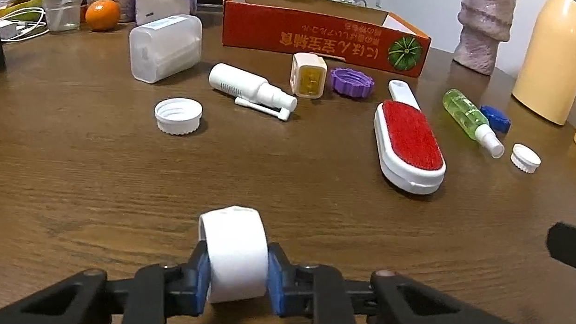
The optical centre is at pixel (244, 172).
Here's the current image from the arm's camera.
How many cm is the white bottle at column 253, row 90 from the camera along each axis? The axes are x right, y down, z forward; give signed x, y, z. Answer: (1.3, -7.2, 33.2)
